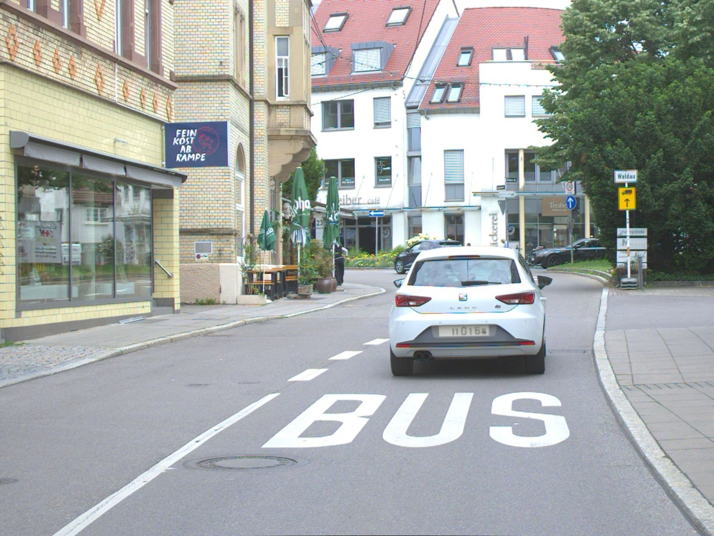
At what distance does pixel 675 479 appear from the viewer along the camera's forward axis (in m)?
9.53

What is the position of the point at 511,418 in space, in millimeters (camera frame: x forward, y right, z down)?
(13194, 1333, 1290)

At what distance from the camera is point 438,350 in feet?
52.9

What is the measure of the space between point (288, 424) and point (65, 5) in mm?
13133

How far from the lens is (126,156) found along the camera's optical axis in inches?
1078

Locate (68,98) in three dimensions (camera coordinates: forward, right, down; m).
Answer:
(24.37, -4.58, -2.68)

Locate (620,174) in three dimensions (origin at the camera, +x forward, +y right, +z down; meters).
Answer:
(41.34, 7.13, -2.50)

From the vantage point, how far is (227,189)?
1497 inches

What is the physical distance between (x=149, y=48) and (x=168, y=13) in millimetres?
2078

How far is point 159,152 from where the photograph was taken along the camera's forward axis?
97.3 feet

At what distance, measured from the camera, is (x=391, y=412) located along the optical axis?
13.8m

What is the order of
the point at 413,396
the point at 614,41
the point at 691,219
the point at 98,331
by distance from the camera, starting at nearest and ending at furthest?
the point at 413,396, the point at 98,331, the point at 691,219, the point at 614,41

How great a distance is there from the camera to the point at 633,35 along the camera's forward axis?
56657mm

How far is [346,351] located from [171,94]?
11.0 meters

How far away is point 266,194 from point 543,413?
29.4 meters

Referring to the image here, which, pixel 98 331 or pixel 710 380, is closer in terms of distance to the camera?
pixel 710 380

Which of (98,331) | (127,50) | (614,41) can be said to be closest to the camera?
(98,331)

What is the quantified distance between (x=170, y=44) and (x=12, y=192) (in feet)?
31.8

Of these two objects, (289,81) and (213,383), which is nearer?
(213,383)

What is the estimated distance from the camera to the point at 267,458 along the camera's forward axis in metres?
11.0

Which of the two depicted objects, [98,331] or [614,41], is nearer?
[98,331]

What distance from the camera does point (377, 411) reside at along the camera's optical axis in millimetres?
13993

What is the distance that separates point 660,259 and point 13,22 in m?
23.7
